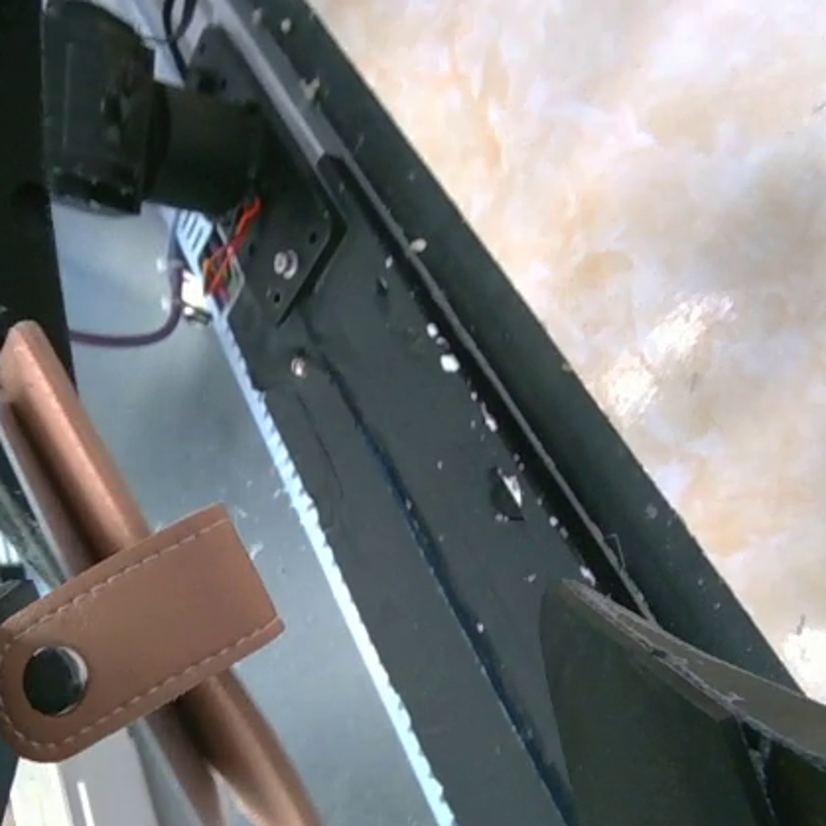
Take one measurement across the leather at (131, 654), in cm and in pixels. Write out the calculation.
Real size ~ 2.1 cm
Edge pixels: (86, 573), (160, 707)
Size in pixels = sqrt((160 - 86)**2 + (707 - 573)**2) = 153 px
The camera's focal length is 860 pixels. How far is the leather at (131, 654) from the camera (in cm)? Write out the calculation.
Distance from the camera = focal length * real size / size in pixels = 860 * 2.1 / 153 = 11.8 cm
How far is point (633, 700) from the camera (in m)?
0.108
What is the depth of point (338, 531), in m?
0.414
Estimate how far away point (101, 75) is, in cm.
38.5
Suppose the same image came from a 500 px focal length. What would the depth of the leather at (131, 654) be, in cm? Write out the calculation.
Distance from the camera = focal length * real size / size in pixels = 500 * 2.1 / 153 = 6.9 cm
